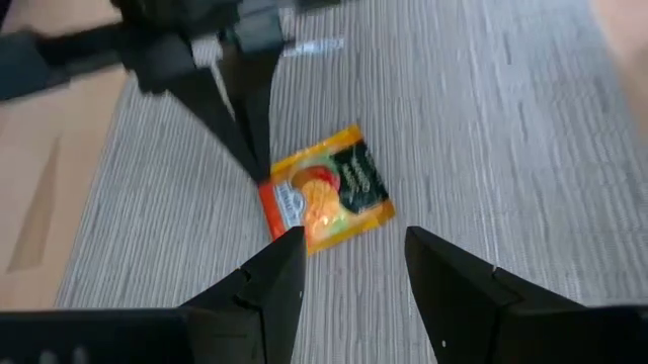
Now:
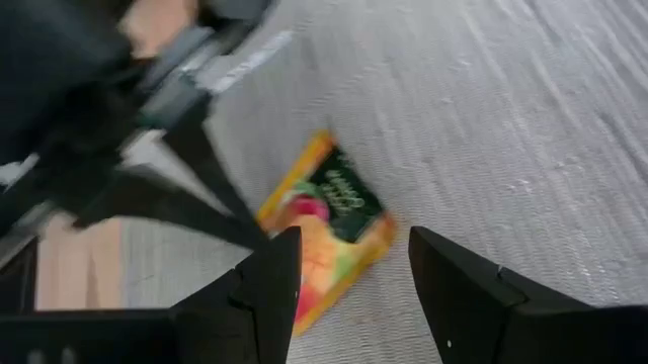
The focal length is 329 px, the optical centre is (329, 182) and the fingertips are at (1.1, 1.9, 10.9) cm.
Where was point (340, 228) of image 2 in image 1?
[346, 199]
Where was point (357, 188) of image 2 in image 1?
[370, 177]
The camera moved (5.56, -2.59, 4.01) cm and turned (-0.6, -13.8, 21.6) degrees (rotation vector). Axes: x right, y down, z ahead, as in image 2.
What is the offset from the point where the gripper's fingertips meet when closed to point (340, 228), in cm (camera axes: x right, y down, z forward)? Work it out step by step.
Same point in image 1: (346, 199)
Lens distortion: small
Corrected for the turn = (346, 199) rotated by (0.6, 13.8, -21.6) degrees = (431, 173)
Shift in x = 431 − 340 = 91 px
Pixels from centre = 431 − 329 = 102 px
Depth = (focal length × move right − pixels from centre × move ahead) / shift = (329 × 5.56 − 102 × 4.01) / 91 = (1829.24 − 409.02) / 91 = 1420.22 / 91 = 15.6 cm
Right of the camera = (x − centre x) × depth / focal length = (340 − 329) × 15.6 / 329 = 0.5 cm
Down from the camera = (y − centre y) × depth / focal length = (228 − 182) × 15.6 / 329 = 2.2 cm
From the fingertips = (right, down, depth) − fingertips = (0.5, 2.2, 15.6) − (1.1, 1.9, 10.9) = (-0.6, 0.3, 4.7) cm
Between the fingers? no
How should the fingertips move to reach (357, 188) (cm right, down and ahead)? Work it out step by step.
Same point in image 1: (370, 177)
Lens distortion: small
Corrected for the turn = (370, 177) rotated by (0.6, 13.8, -21.6) degrees = (447, 142)
Shift in x = 447 − 357 = 90 px
Pixels from centre = 447 − 329 = 118 px
Depth = (focal length × move right − pixels from centre × move ahead) / shift = (329 × 5.56 − 118 × 4.01) / 90 = (1829.24 − 473.18) / 90 = 1356.06 / 90 = 15.1 cm
Right of the camera = (x − centre x) × depth / focal length = (357 − 329) × 15.1 / 329 = 1.3 cm
Down from the camera = (y − centre y) × depth / focal length = (188 − 182) × 15.1 / 329 = 0.3 cm
From the fingertips = (right, down, depth) − fingertips = (1.3, 0.3, 15.1) − (1.1, 1.9, 10.9) = (0.2, -1.6, 4.2) cm
Between the fingers? no
